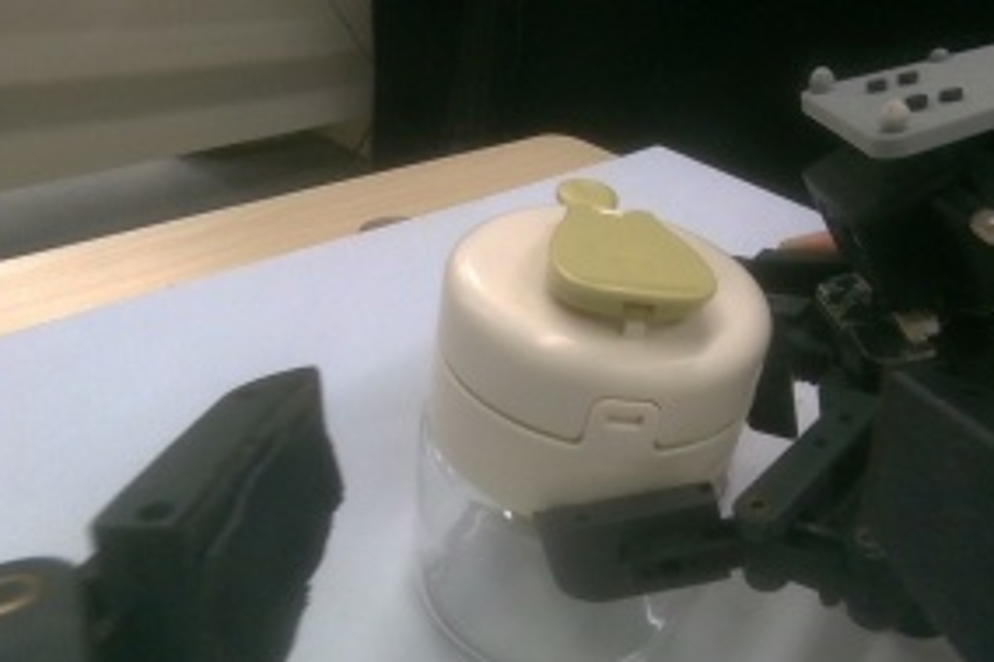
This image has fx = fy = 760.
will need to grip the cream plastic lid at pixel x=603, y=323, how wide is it I'd put it at 7.1 centimeters.
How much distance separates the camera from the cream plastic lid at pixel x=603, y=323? Close to 15.9 centimeters.
